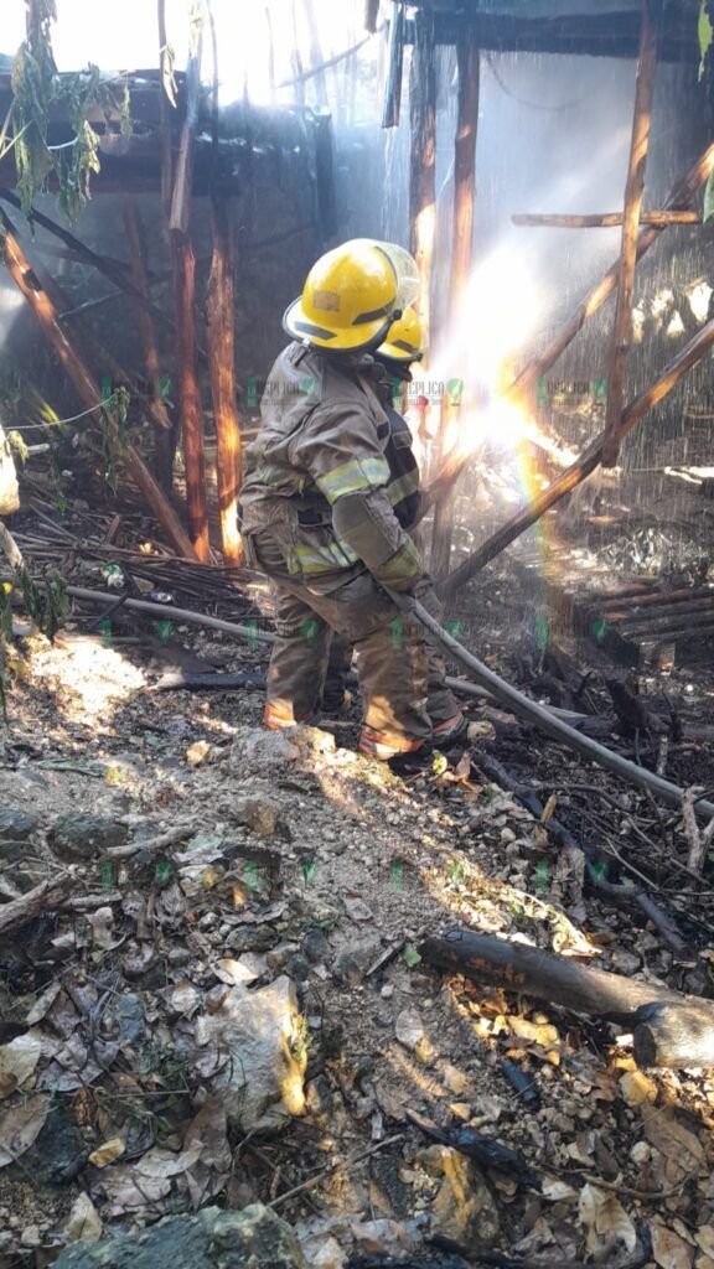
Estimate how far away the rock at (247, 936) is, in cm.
290.6
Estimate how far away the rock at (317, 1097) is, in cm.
250.6
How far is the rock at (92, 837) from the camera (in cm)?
307.8
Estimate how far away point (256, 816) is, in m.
3.527
